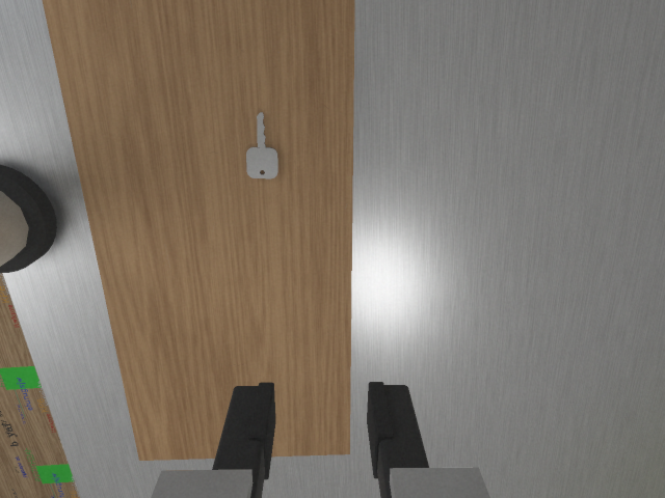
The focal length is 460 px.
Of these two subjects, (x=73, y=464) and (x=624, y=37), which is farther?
(x=73, y=464)

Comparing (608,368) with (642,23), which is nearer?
(642,23)

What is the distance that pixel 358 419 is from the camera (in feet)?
1.59

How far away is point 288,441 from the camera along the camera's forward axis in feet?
1.62

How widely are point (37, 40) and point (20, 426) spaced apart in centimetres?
156.5

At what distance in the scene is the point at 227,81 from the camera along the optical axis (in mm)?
358

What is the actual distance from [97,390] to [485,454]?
41.4 cm

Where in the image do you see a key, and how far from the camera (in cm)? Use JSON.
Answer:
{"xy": [262, 156], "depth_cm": 37.7}

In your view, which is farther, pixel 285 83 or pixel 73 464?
pixel 73 464

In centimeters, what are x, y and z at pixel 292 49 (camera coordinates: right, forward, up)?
(-3.0, 35.1, 15.1)

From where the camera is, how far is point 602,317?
44.9cm

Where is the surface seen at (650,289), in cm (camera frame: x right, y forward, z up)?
(30.1, 44.0, -3.9)

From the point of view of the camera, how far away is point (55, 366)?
450mm

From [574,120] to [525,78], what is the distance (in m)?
0.06

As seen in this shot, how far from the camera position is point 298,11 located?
34.2cm

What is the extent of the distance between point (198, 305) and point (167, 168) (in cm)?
12.8

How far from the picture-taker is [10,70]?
35.1 centimetres

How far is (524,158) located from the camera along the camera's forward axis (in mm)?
389
